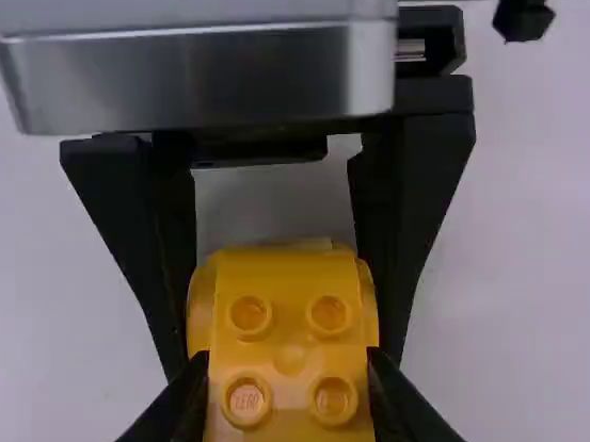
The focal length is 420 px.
Q: For the spot at pixel [448, 374] and the spot at pixel [535, 252], which is farther from the camera?
(A) the spot at pixel [535, 252] (B) the spot at pixel [448, 374]
A: (A) the spot at pixel [535, 252]
Q: How much distance lies between the spot at pixel [535, 252] and the spot at pixel [540, 378], point to point?
(A) 0.031 metres (B) 0.014 metres (C) 0.046 metres (D) 0.021 metres
A: (C) 0.046 metres
Q: Check whether the distance from the camera to the spot at pixel [313, 331] is below 0.07 metres.
(A) No (B) Yes
A: (A) No
Q: So how far is the spot at pixel [431, 21] from the spot at pixel [448, 374]?
(A) 0.106 metres (B) 0.153 metres
A: (A) 0.106 metres
Q: I'd like to know which is nearer the camera: the spot at pixel [277, 145] or the spot at pixel [89, 231].
(A) the spot at pixel [89, 231] (B) the spot at pixel [277, 145]
A: (B) the spot at pixel [277, 145]
Q: How much distance separates the camera from the spot at pixel [431, 21]?
(A) 0.101 metres (B) 0.201 metres
A: (A) 0.101 metres
Q: Distance of the spot at pixel [540, 378] from the lens?
(A) 0.636 metres (B) 0.135 metres (C) 0.226 metres (D) 0.379 metres
A: (B) 0.135 metres
Q: Estimate the distance that separates the spot at pixel [313, 331] and the spot at pixel [89, 231].
(A) 0.119 metres (B) 0.045 metres (C) 0.073 metres (D) 0.192 metres
A: (A) 0.119 metres
